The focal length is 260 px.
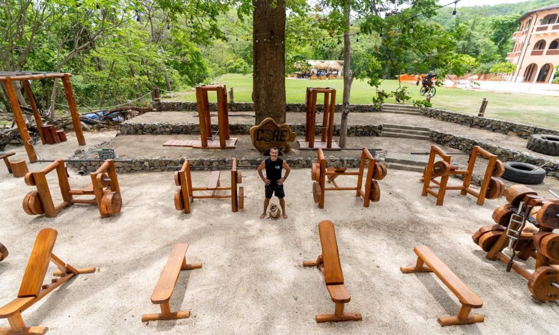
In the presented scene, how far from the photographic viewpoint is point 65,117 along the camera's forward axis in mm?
14875

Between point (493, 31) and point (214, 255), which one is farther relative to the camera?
point (493, 31)

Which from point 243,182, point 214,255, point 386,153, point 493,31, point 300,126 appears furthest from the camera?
point 493,31

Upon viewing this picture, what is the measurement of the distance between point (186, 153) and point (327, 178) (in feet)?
18.0

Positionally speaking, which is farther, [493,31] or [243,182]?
[493,31]

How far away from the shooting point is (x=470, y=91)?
83.6 ft

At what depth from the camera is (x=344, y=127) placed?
1052 centimetres

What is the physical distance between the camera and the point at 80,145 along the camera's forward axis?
11422 millimetres

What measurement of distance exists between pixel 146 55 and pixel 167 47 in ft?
25.0

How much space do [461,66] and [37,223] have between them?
11.5 meters

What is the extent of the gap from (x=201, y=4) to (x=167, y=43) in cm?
1734

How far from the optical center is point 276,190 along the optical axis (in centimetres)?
611

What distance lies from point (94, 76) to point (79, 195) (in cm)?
1882

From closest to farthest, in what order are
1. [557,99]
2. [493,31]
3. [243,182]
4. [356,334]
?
[356,334] < [243,182] < [557,99] < [493,31]

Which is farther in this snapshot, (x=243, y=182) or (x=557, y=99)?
(x=557, y=99)

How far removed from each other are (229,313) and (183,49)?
25.4 metres

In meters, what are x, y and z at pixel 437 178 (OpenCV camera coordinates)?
(5.45, 0.39, 8.99)

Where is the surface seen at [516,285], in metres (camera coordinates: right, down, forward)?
(4.02, 2.01, 4.41)

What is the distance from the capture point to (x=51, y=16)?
13930mm

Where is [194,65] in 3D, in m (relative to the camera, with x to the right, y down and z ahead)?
(-9.30, -11.20, 28.62)

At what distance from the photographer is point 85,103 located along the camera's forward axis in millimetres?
21922

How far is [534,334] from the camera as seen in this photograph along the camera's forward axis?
3576mm

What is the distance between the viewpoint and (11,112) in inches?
643
